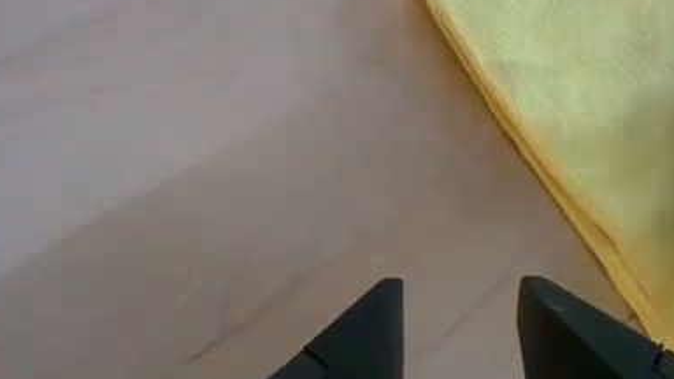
Give me the range from the camera to the spot at (372, 181). (Unit: m) 0.192 m, roughly.
The spot at (520, 118) and the spot at (144, 262): which of them is farther from the lens? I'd go with the spot at (520, 118).
Does the spot at (625, 169) appear deeper in the image than the spot at (439, 232)? Yes or no? yes
